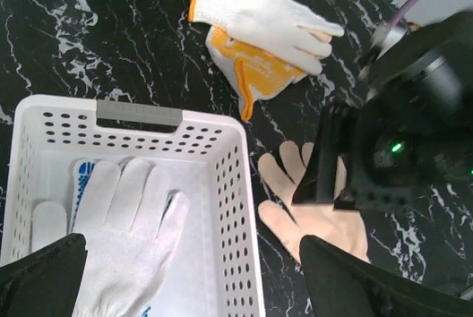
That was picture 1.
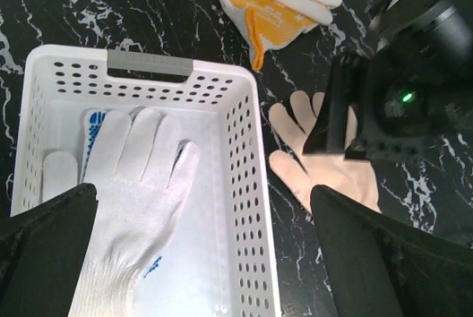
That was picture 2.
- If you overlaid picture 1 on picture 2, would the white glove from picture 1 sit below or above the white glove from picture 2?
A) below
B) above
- A
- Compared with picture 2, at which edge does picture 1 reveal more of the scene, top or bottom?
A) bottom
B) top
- B
